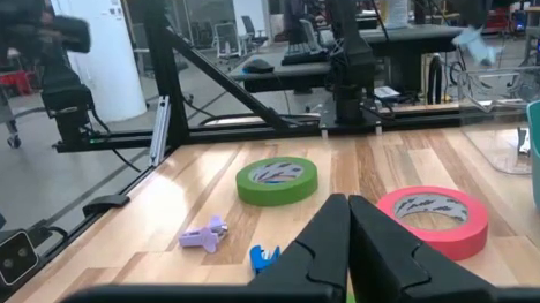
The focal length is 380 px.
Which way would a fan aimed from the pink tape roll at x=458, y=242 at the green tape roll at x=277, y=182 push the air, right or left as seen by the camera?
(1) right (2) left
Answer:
(2)
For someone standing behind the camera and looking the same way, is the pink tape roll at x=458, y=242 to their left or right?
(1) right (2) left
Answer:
(1)
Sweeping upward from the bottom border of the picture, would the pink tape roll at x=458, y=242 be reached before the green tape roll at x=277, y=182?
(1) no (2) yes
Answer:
(2)
